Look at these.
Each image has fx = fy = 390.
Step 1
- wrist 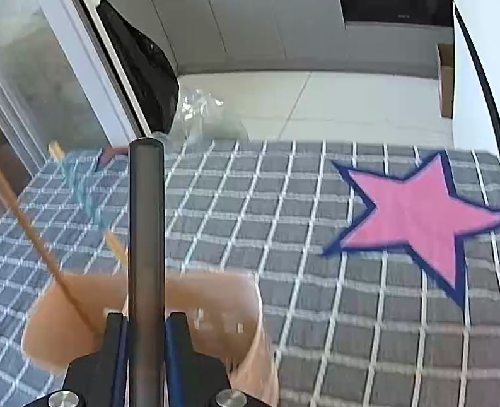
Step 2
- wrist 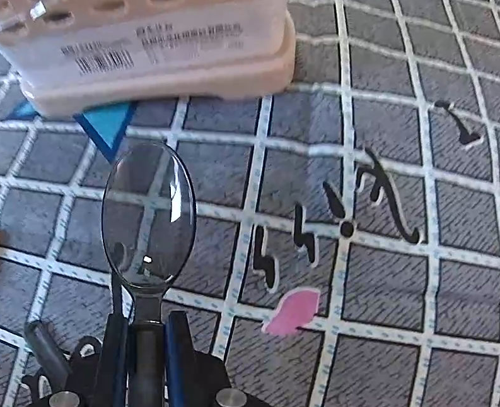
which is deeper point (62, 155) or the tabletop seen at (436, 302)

point (62, 155)

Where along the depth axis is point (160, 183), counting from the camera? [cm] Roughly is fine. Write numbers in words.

thirteen centimetres

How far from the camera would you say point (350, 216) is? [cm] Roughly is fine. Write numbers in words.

seventeen centimetres

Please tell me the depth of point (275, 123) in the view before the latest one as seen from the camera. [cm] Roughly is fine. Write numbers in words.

one hundred sixty-seven centimetres

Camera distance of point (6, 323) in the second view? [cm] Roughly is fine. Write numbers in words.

fifteen centimetres

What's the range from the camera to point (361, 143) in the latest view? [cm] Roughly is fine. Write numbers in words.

eighteen centimetres

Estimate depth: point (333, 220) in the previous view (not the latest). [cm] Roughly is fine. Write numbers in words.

forty-three centimetres

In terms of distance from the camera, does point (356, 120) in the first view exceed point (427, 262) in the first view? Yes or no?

yes

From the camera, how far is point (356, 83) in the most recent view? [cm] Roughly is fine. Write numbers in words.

twenty centimetres

